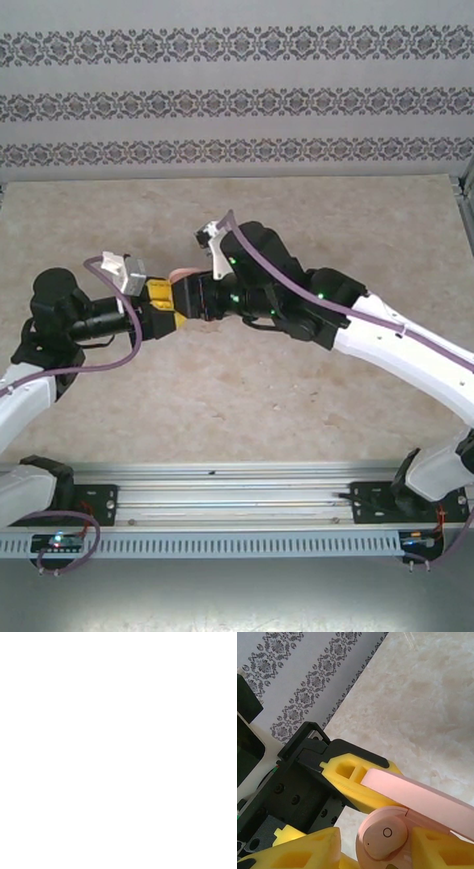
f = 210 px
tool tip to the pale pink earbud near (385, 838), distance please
0.4 cm

